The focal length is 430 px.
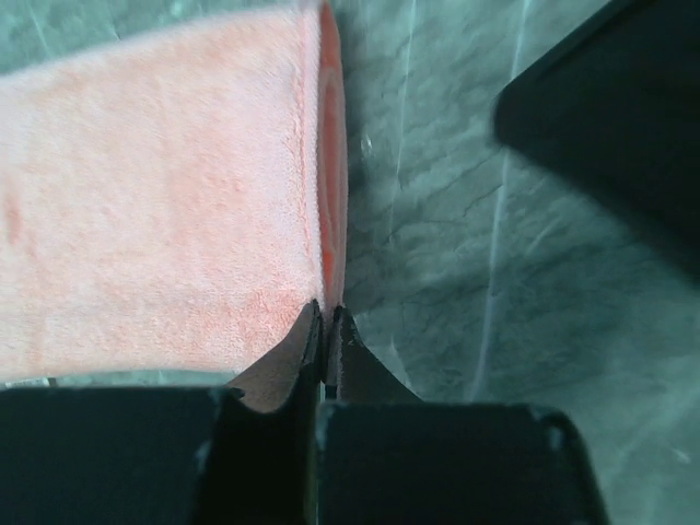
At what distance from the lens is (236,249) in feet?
0.574

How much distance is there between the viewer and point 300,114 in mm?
154

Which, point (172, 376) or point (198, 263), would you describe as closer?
point (198, 263)

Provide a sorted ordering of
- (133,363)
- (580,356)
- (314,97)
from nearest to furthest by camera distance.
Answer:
1. (314,97)
2. (580,356)
3. (133,363)

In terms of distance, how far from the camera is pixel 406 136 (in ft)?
0.547

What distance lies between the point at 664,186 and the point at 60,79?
24.1 centimetres

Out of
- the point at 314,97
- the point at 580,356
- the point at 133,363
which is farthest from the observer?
the point at 133,363

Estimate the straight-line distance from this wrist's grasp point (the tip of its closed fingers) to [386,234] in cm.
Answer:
4.5

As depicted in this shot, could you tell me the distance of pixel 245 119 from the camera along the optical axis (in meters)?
0.162

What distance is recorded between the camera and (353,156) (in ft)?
0.565

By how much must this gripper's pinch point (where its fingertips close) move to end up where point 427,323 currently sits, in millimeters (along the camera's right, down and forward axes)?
(39, 7, 30)

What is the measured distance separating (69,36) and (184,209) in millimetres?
97

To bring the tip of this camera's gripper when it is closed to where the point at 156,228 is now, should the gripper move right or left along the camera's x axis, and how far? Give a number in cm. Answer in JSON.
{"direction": "left", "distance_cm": 7.6}

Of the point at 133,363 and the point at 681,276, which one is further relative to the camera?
the point at 133,363

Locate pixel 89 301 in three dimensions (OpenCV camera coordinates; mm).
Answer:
(-121, 17, 198)

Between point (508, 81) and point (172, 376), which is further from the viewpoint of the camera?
point (172, 376)

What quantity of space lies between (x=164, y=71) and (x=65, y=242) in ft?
0.301

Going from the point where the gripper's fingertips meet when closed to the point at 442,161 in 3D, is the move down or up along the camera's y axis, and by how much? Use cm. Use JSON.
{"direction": "up", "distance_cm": 5.8}

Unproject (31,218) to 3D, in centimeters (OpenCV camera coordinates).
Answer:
(-14.6, -2.2, 19.5)

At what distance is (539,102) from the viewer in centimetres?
15.5

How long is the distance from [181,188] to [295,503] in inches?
5.53

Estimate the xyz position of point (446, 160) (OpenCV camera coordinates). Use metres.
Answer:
(0.038, -0.041, 0.165)

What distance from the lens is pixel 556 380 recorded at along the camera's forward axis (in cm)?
17.2

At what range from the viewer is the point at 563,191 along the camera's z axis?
0.159 metres

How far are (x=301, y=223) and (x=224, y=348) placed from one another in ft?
0.213

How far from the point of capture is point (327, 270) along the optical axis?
155mm

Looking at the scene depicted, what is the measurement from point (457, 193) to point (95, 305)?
170 mm
